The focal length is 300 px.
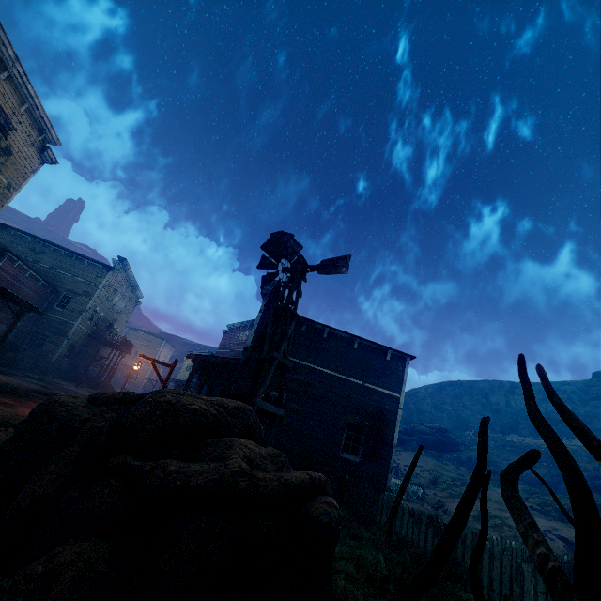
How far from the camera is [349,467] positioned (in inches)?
519

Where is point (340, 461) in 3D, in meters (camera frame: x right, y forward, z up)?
(1.75, 13.19, -7.07)

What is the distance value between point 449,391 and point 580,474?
7692 centimetres

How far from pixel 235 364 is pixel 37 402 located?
26.4 feet

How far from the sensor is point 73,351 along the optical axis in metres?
29.5

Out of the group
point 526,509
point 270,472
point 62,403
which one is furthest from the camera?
point 62,403

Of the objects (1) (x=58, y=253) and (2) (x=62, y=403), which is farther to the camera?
(1) (x=58, y=253)

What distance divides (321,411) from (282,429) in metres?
1.95

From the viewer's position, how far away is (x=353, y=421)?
13867 millimetres

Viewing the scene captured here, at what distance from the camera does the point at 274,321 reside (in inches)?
396

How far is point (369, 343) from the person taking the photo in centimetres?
1540

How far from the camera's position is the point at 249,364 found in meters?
14.0

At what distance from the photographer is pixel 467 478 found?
3400 cm

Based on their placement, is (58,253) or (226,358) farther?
(58,253)

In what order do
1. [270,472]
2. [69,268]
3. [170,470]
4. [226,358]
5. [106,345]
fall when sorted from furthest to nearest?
[106,345] > [69,268] > [226,358] > [270,472] > [170,470]

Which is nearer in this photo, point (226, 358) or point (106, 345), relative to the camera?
point (226, 358)

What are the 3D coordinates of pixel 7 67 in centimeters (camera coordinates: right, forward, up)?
(-1298, 1334, 1036)

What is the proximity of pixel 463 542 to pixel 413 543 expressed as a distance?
5.73 ft

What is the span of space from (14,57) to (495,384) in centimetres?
8423

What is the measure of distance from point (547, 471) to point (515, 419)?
71.3 ft

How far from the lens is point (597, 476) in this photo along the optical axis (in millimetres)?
34500

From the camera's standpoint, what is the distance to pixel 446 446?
152ft

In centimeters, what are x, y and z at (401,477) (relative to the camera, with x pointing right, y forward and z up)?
(1146, 3412, -2010)
